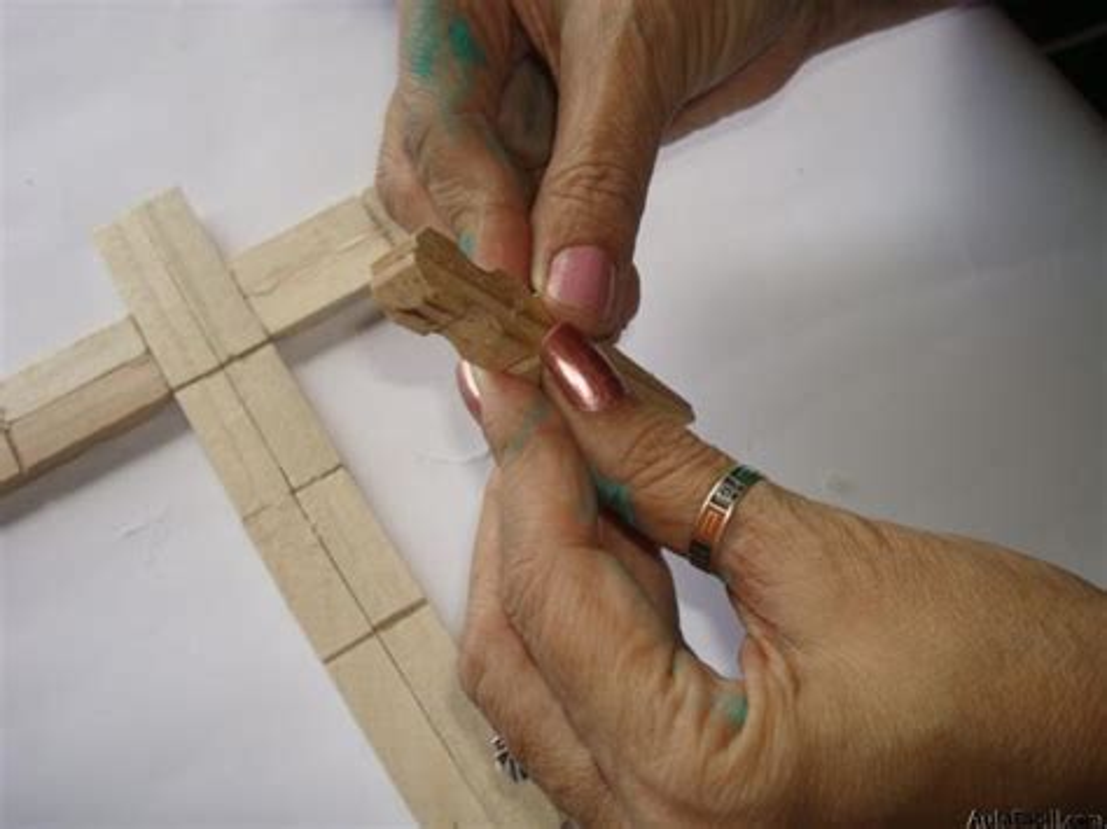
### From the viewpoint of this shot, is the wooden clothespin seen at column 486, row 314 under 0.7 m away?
yes

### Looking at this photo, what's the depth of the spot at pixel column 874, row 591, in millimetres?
308 mm

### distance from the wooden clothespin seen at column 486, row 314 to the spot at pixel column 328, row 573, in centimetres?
12.6 cm

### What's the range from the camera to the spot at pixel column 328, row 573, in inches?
16.1 in

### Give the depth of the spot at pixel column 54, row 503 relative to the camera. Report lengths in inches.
17.5 in

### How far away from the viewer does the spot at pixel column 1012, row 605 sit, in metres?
0.308 m

